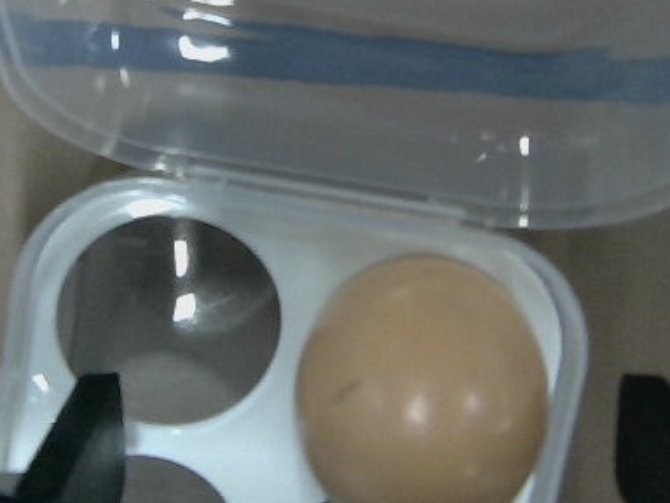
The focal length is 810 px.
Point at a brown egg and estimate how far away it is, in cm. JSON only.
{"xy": [423, 386], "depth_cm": 12.2}
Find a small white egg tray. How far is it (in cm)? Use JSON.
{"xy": [313, 238], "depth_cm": 14.8}
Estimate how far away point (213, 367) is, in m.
0.157
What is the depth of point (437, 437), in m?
0.121
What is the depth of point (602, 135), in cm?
17.6
